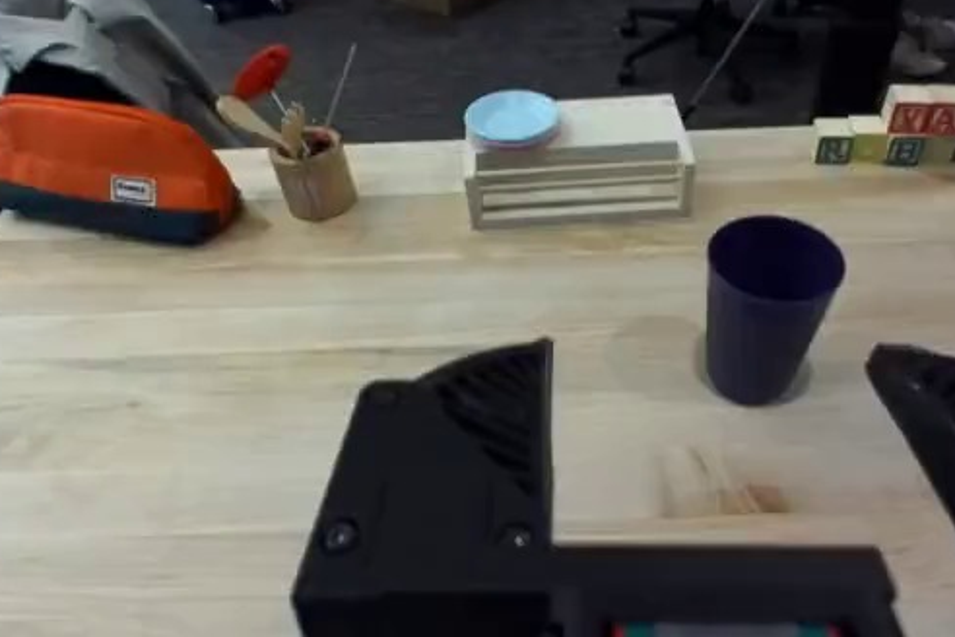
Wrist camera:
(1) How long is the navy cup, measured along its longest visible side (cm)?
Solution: 11.6 centimetres
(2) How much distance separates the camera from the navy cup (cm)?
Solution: 37.2 centimetres
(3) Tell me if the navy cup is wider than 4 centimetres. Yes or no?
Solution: yes
